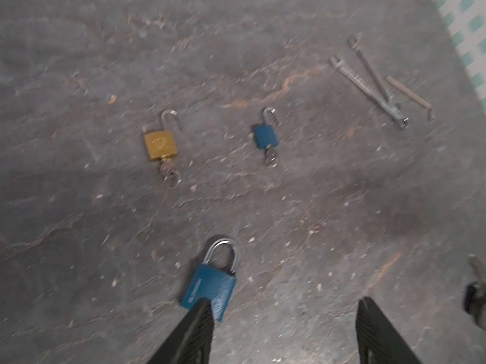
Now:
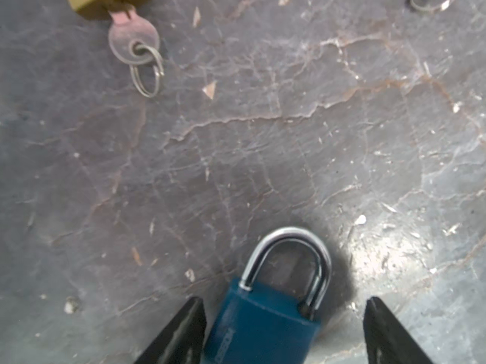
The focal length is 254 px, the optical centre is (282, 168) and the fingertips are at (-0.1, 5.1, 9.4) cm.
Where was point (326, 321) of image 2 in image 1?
[239, 284]
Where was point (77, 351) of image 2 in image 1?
[113, 308]
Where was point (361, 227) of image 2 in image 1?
[252, 242]
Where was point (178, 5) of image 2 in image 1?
[185, 159]
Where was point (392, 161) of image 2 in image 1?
[262, 216]
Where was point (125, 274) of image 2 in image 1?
[146, 265]
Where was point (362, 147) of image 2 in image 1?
[251, 211]
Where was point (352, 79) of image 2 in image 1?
[246, 186]
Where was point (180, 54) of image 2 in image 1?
[183, 175]
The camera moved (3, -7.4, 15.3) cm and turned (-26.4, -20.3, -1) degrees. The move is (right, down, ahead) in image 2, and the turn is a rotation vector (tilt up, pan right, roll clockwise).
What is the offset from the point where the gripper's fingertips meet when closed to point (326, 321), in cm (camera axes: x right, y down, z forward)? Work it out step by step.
In image 1: (239, 284)
Lens distortion: small
Corrected for the turn = (239, 284) rotated by (26.4, 20.3, 1) degrees = (330, 159)
Disparity in y = 159 − 321 = -162 px
Pixels from centre = 159 − 168 = -9 px
Depth = (focal length × move down − pixels from centre × move ahead) / disparity = (254 × (-7.4) − (-9) × 15.3) / (-162) = (-1879.6 − (-137.7)) / (-162) = -1741.9 / (-162) = 10.8 cm
Right of the camera ≈ 1.9 cm
Down from the camera ≈ 6.1 cm
Offset = (right, down, depth) − fingertips = (1.9, 6.1, 10.8) − (-0.1, 5.1, 9.4) = (2.0, 1.0, 1.4) cm
Would the fingertips close on that exact spot? maybe
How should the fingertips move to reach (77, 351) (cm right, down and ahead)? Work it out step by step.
In image 1: (113, 308)
Lens distortion: small
Corrected for the turn = (113, 308) rotated by (26.4, 20.3, 1) degrees = (233, 168)
Disparity in y = 168 − 351 = -183 px
Pixels from centre = 168 − 168 = 0 px
Depth = (focal length × move down − pixels from centre × move ahead) / disparity = (254 × (-7.4) − 0 × 15.3) / (-183) = (-1879.6 − 0) / (-183) = -1879.6 / (-183) = 10.3 cm
Right of the camera ≈ -8.4 cm
Down from the camera ≈ 7.0 cm
Offset = (right, down, depth) − fingertips = (-8.4, 7.0, 10.3) − (-0.1, 5.1, 9.4) = (-8.3, 1.9, 0.9) cm
Would the fingertips close on that exact spot? no
